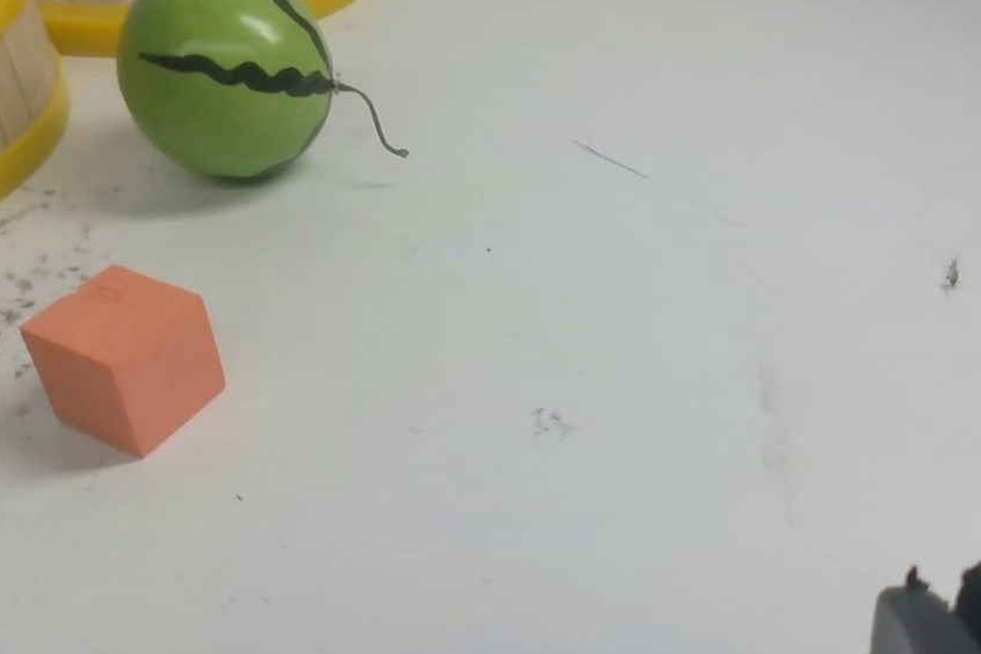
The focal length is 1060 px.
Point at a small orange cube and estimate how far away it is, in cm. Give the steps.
Location: (120, 340)
Opposite edges: (53, 409), (205, 309)
Apparent size = sqrt((205 - 53)**2 + (409 - 309)**2) = 182 px
True size ~ 5.4 cm
Depth = focal length * true size / apparent size = 1060 * 5.4 / 182 = 31.5 cm
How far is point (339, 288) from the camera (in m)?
0.362
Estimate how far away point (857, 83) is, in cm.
46.2
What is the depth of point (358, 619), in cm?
26.3
